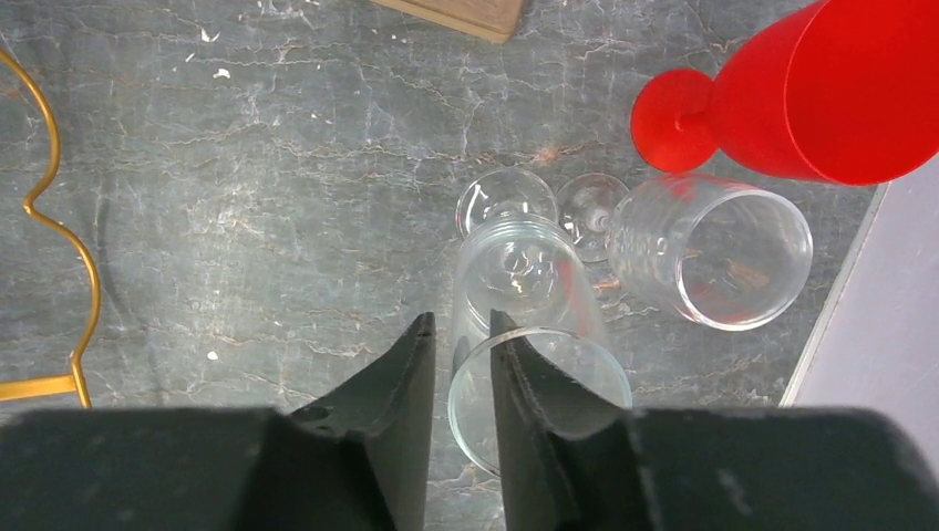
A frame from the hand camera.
How far forward, along the gripper's axis, is the gold rack at (57, 384) from the tips of the jaws?
A: 167 mm B: 95 mm C: 31 mm D: 54 mm
D
If the gripper were to line up with the gold rack at (57, 384), would it shift left or right?
A: left B: right
A
